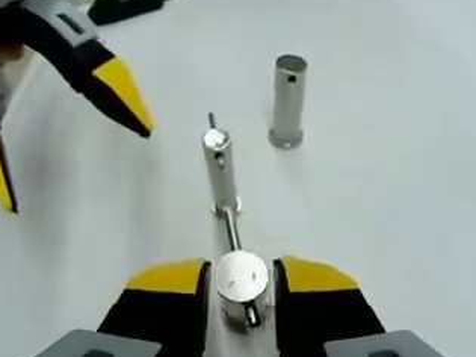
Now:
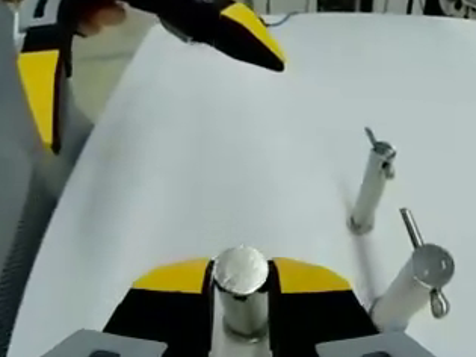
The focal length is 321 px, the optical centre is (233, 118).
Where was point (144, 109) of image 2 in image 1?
[47, 102]
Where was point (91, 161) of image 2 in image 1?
hidden
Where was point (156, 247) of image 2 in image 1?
[50, 235]
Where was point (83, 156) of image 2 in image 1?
out of view
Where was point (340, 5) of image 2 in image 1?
out of view
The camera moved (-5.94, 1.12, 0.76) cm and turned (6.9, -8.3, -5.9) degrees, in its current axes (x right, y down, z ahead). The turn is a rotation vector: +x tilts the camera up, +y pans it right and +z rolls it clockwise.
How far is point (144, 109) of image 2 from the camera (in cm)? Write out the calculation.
In image 1: (47, 102)
Lens distortion: too large to triangulate
Estimated depth ≈ 31.1 cm
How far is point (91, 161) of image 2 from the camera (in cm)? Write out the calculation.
In image 1: hidden, so can't triangulate
Estimated depth ≈ 25.3 cm
